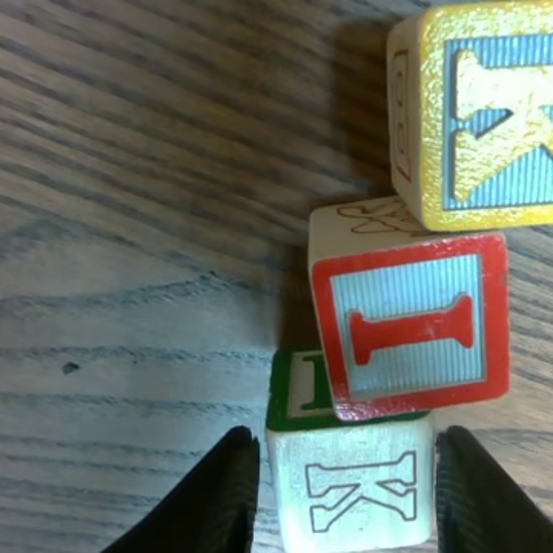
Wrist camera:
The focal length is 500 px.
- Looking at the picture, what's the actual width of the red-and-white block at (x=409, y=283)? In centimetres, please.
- 2.9 centimeters
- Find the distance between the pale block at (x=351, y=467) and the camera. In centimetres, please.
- 8.7 centimeters
